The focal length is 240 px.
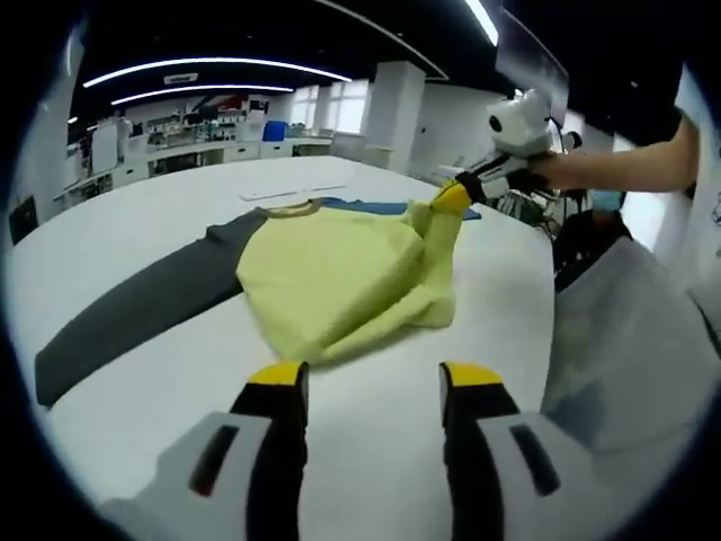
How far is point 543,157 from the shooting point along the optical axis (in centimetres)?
20.7

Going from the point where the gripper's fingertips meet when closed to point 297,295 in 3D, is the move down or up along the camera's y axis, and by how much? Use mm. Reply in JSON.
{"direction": "up", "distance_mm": 22}

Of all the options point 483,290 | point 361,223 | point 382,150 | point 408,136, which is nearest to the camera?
point 483,290

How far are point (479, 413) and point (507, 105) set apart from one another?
0.291m

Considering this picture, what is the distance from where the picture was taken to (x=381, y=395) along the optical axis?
0.152 metres

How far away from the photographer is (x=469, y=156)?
442.3cm

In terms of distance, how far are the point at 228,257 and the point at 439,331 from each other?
255 mm

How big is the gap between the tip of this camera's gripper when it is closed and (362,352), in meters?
0.063

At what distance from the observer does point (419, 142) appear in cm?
492.5

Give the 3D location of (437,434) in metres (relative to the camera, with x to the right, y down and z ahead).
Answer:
(0.045, 0.115, 0.127)

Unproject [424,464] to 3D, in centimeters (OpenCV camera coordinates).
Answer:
(3.3, 12.5, 10.7)

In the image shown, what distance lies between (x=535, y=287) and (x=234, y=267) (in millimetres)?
438

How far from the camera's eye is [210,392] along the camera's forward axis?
0.120 meters

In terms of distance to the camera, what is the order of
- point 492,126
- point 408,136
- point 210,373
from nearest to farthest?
1. point 210,373
2. point 492,126
3. point 408,136

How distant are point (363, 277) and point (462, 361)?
5.20 inches

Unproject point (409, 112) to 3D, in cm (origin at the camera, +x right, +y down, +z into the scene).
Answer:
(75.9, -303.8, 398.6)

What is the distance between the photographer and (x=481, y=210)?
0.716 m

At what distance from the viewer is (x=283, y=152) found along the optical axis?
2.254 metres

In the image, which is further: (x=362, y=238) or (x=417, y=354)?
(x=362, y=238)

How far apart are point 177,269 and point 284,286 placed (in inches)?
5.80

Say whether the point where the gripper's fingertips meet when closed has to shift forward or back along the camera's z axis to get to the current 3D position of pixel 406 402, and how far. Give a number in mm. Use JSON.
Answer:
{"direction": "forward", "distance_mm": 24}

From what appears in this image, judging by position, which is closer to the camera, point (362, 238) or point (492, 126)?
point (492, 126)

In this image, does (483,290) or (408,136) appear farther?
(408,136)

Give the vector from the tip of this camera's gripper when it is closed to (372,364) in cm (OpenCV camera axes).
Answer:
(0.3, 2.7, 5.1)

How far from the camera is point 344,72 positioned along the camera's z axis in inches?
176.54

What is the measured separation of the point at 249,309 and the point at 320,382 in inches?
3.92

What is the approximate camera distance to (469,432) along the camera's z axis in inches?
2.40
